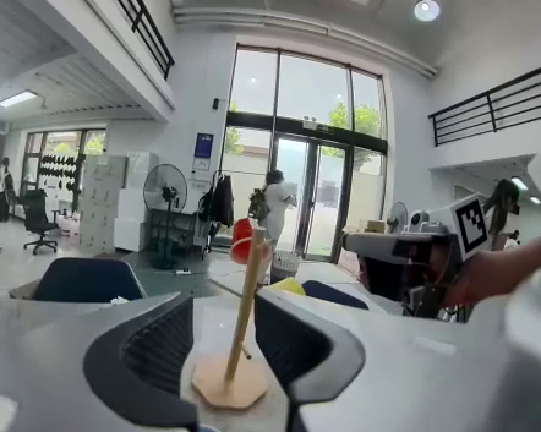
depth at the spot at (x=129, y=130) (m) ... 2.6
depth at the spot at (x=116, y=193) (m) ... 2.3
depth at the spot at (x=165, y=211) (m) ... 2.7
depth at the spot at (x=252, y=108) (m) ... 3.3
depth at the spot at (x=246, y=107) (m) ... 3.3
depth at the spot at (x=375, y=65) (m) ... 3.5
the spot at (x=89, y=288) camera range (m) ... 0.4
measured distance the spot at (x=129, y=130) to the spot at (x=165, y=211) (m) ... 1.8
